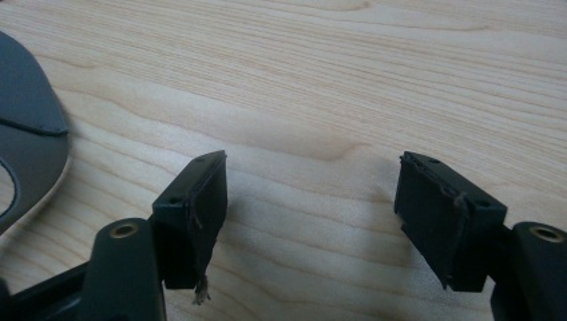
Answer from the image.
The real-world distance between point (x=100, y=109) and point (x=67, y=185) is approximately 1.5 inches.
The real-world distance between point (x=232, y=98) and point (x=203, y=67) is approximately 1.0 inches.
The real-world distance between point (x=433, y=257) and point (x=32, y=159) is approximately 4.9 inches.
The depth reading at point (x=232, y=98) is 5.3 inches.
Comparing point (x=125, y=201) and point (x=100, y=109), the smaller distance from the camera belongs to point (x=125, y=201).
